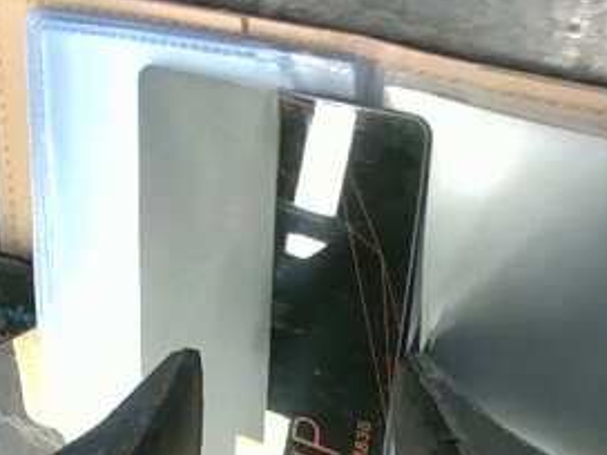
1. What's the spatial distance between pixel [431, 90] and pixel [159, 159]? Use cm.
About 5.3 centimeters.
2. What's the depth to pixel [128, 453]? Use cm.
About 9.9 centimeters.
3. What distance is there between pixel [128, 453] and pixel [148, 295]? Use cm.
About 7.6 centimeters.
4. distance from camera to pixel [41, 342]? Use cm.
About 19.5 centimeters.
